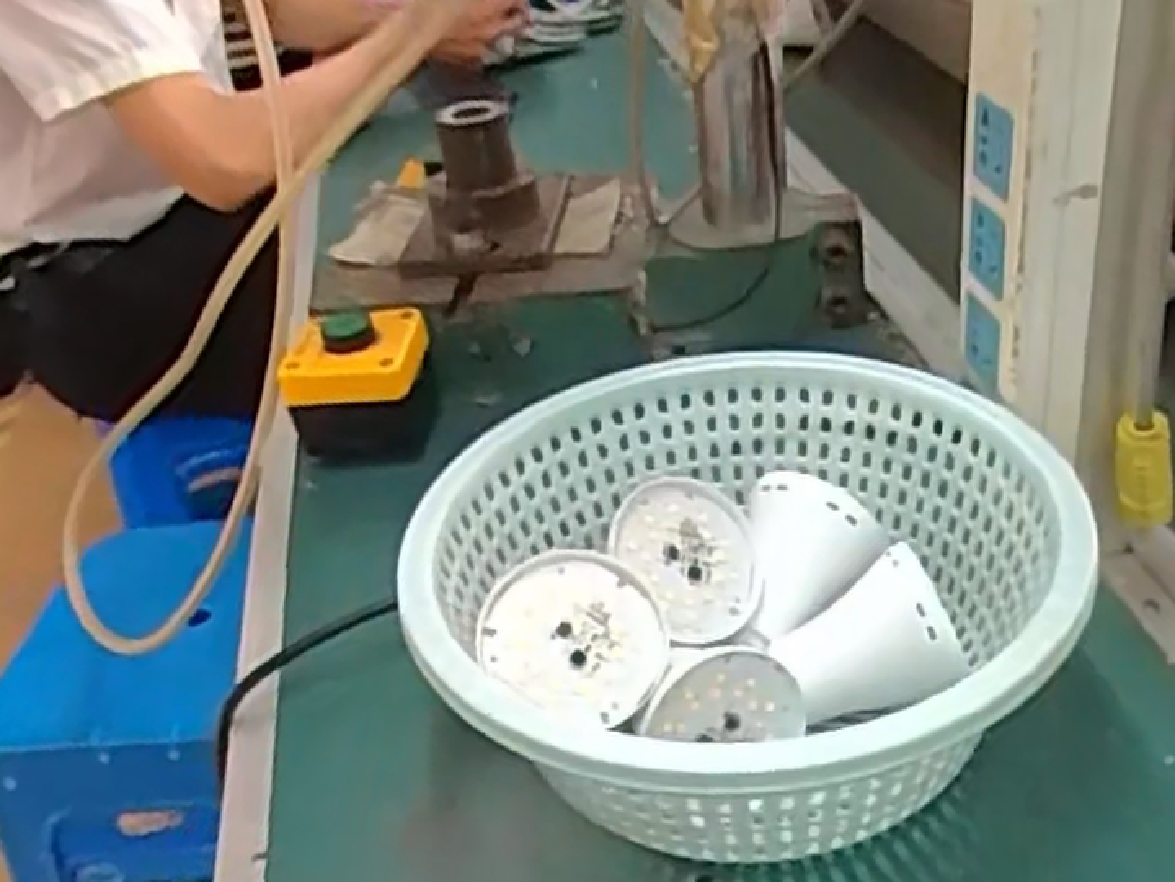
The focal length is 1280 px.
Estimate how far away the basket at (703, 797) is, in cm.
49.4
